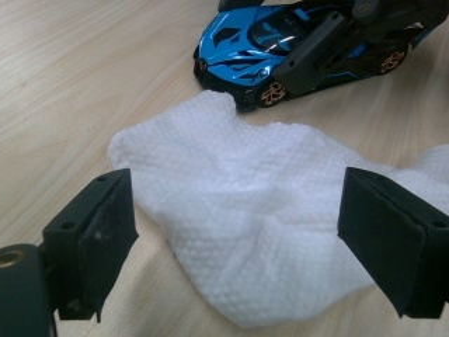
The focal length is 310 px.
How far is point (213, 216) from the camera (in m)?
0.121
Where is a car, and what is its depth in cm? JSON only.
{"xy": [254, 35], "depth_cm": 17.9}
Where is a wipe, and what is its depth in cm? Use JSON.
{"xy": [237, 181], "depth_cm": 13.6}
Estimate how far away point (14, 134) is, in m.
0.158
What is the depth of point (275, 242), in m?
0.125
